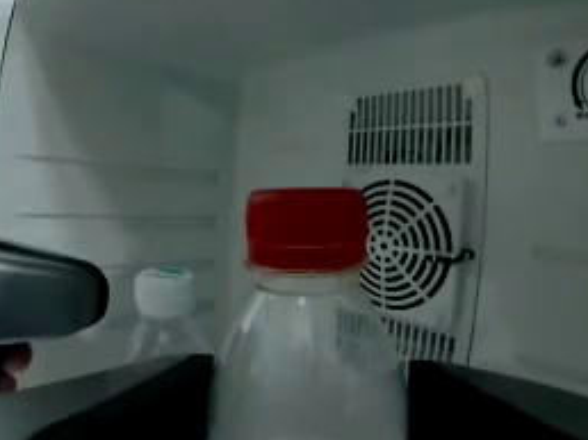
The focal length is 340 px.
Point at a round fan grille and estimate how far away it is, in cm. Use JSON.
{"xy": [409, 251], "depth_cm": 19.1}
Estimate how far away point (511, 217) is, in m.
0.164
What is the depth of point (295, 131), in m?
0.272
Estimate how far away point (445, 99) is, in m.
0.190
